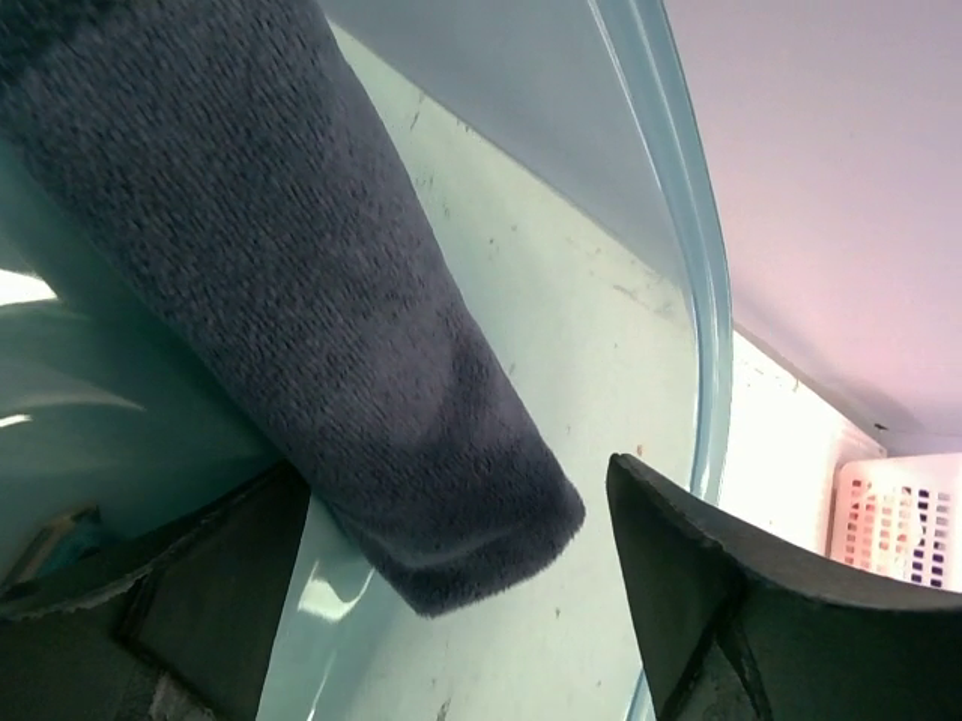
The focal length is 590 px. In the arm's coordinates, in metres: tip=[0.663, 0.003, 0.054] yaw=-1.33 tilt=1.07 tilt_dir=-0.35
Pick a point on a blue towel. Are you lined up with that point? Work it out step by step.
Blue towel: at (208, 134)
Going straight down, the gripper lands at: (458, 462)
Offset right in the image ≈ -0.066 m
Offset up in the image ≈ 0.062 m
Image right, in the arm's axes = (cos(yaw), sin(yaw)) = (cos(-1.33), sin(-1.33)) = (0.238, -0.971)
Image up, in the arm's axes = (-sin(yaw), cos(yaw)) = (0.971, 0.238)
Move = offset right * image right + offset up * image up = -0.066 * (0.238, -0.971) + 0.062 * (0.971, 0.238) = (0.044, 0.079) m
Goal = tip + move = (0.663, 0.003) + (0.044, 0.079) = (0.707, 0.082) m
Length of the move = sqrt(0.044^2 + 0.079^2) = 0.090 m
Lined up (within 0.02 m)? 0.090 >= 0.02, so no
